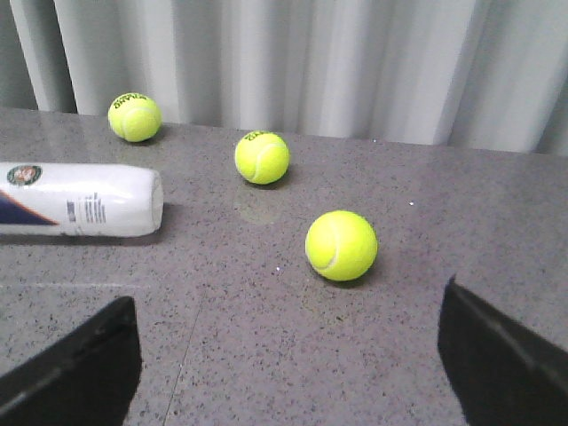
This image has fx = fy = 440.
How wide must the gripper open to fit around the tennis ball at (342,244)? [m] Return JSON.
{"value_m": 0.07}

